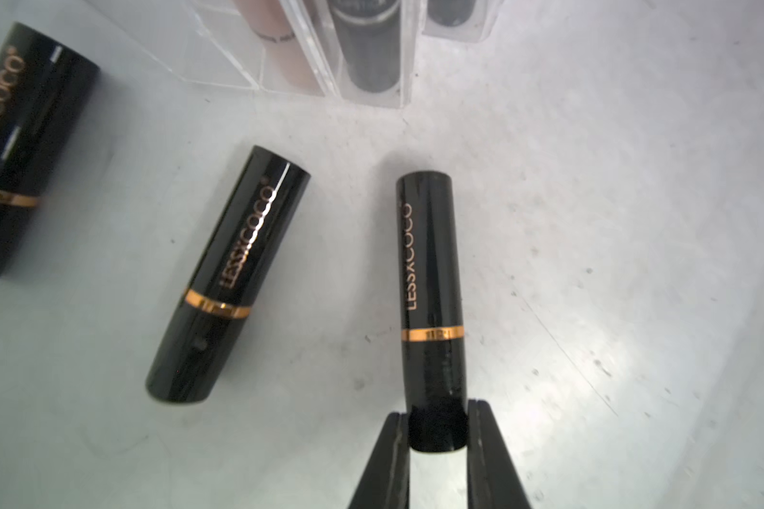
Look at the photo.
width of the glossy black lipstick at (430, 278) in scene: 18 millimetres
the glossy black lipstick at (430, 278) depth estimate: 96 millimetres
